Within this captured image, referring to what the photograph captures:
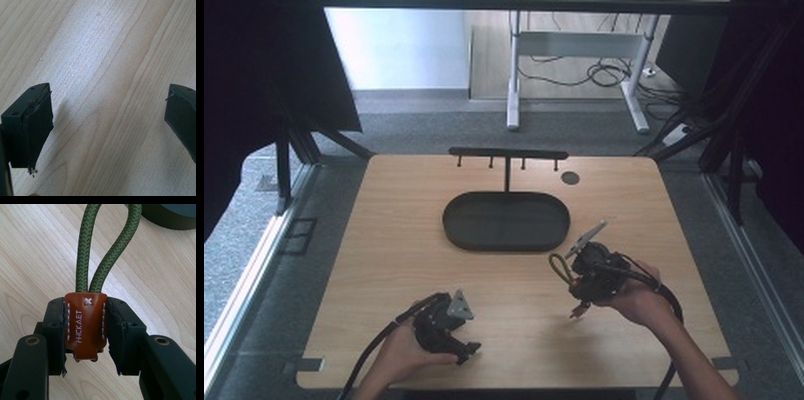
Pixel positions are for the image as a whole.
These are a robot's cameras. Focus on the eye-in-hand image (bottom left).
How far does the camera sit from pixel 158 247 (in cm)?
22.6

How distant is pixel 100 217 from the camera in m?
0.21

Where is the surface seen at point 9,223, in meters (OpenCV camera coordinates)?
(-0.102, -0.091, 0.191)

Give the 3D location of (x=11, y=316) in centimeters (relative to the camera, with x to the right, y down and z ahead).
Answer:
(-9.6, 1.7, 18.7)

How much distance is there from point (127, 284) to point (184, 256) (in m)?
0.08

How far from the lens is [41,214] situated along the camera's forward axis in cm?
19.9

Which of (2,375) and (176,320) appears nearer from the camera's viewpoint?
(2,375)

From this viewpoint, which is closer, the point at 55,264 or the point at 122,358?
the point at 122,358

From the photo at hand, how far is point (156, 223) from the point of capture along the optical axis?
225 mm

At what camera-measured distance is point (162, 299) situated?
0.736 ft

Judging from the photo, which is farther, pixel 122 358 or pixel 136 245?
pixel 136 245

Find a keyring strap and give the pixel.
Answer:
[86,326]

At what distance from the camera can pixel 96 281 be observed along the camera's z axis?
0.10 metres

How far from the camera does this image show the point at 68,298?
94mm

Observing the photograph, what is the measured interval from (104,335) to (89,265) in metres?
0.13

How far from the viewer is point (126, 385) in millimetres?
212

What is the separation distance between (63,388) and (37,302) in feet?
0.33

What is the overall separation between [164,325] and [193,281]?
0.07m
